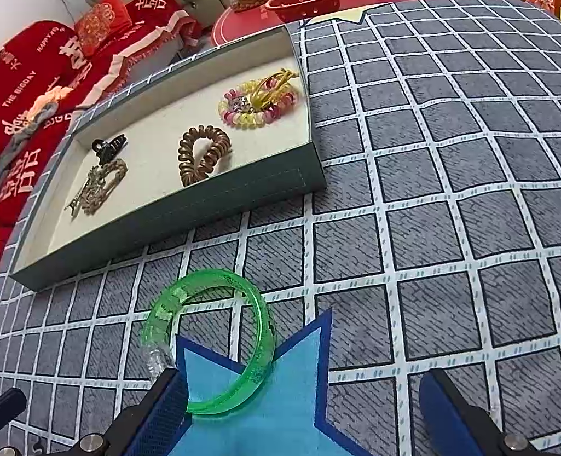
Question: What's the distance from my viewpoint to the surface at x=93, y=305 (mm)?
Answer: Approx. 214mm.

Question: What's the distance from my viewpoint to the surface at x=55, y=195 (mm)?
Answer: Approx. 319mm.

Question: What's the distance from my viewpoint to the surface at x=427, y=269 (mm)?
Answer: Approx. 144mm.

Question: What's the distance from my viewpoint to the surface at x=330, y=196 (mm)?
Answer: Approx. 190mm.

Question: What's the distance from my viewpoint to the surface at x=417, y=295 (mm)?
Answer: Approx. 140mm.

